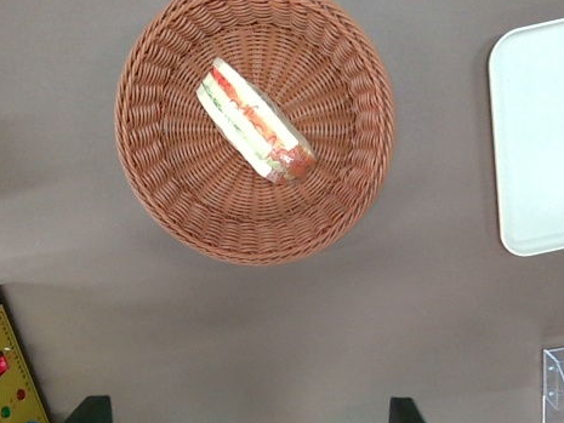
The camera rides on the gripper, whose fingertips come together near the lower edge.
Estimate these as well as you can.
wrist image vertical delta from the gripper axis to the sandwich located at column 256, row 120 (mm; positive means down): -129
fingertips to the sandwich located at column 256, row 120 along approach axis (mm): 306
